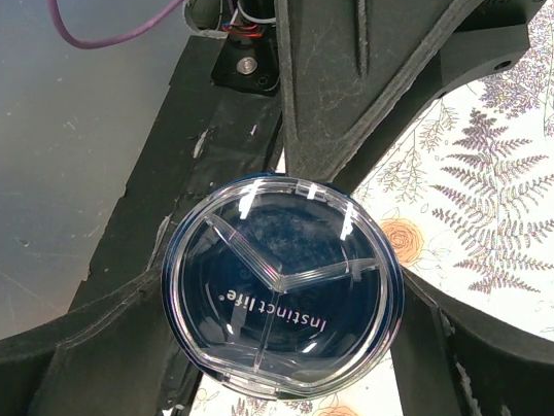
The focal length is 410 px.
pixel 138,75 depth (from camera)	17 inches
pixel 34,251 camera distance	15 inches
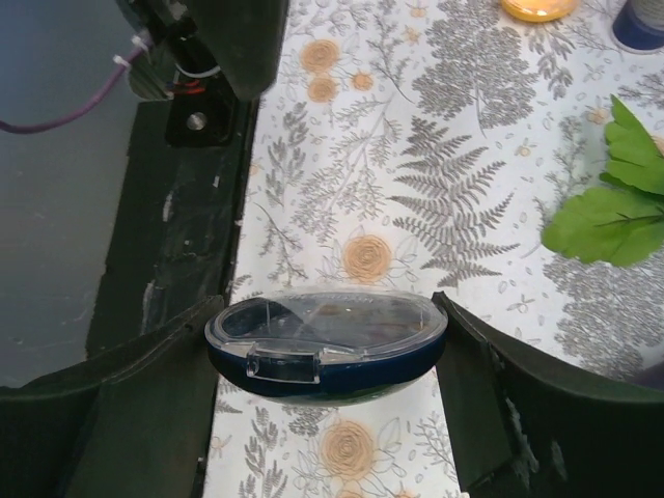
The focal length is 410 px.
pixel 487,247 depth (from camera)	13 inches
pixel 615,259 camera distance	12 inches
